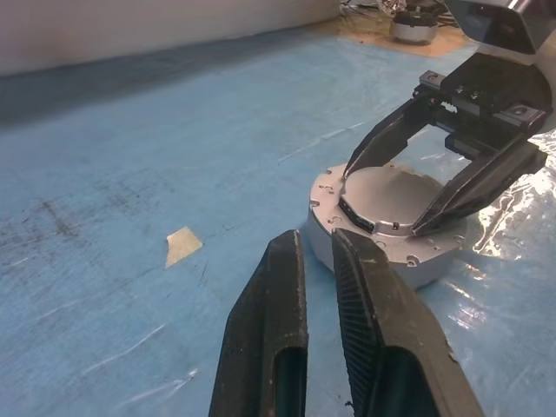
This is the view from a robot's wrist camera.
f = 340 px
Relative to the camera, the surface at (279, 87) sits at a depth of 484 millimeters.
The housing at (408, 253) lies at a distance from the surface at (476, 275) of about 65 millimeters.
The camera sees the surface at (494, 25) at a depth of 165 millimeters.
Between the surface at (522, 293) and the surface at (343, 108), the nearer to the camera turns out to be the surface at (522, 293).
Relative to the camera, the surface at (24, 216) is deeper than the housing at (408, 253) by 77 millimeters.
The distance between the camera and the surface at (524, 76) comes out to 181 millimeters.
